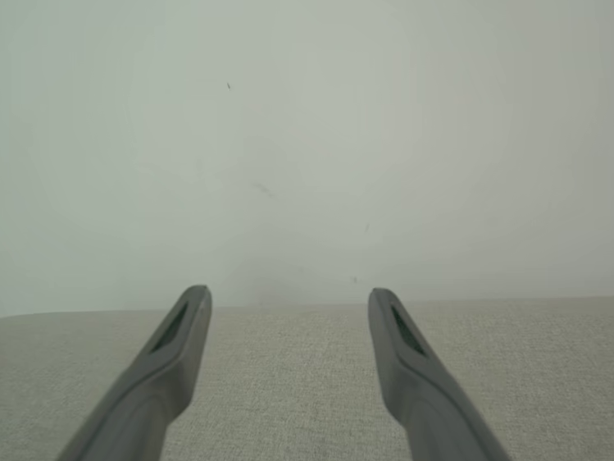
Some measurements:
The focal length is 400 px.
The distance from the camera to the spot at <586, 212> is 0.558m.
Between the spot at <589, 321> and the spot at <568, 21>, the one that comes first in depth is the spot at <589, 321>.
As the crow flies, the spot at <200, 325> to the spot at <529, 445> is 0.212m.
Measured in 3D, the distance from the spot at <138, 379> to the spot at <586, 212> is 0.638m.
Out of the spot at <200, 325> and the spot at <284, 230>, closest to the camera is the spot at <200, 325>.
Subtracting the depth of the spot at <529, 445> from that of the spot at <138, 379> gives -0.139m.
